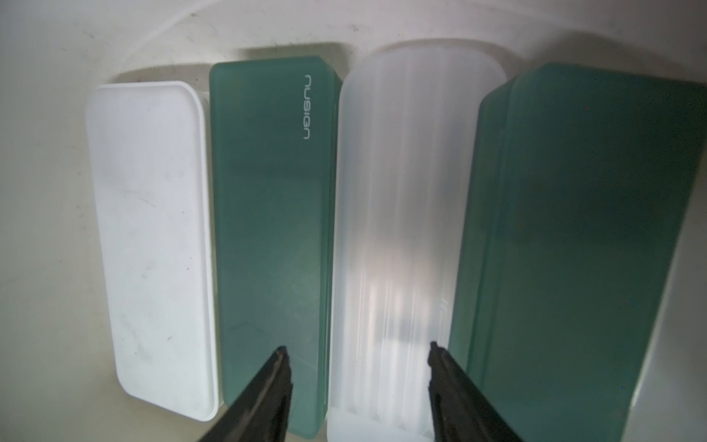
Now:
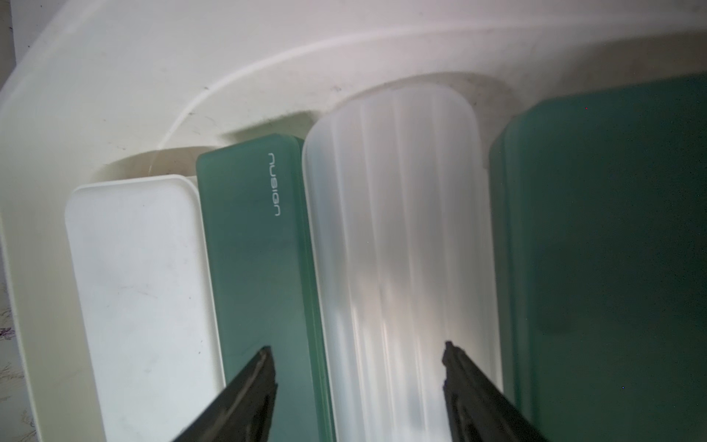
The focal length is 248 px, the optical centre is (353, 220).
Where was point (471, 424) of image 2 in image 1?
on the gripper
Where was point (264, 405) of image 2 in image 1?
on the gripper
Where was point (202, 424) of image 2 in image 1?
on the gripper
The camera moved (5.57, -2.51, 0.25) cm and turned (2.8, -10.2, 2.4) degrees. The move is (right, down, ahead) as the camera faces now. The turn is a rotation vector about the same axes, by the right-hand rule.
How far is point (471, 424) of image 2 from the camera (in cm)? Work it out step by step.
In image 1: it moves with the camera, so can't triangulate
Depth ≈ 7.6 cm
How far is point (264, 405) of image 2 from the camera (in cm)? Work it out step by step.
In image 1: it moves with the camera, so can't triangulate
Depth ≈ 8.3 cm
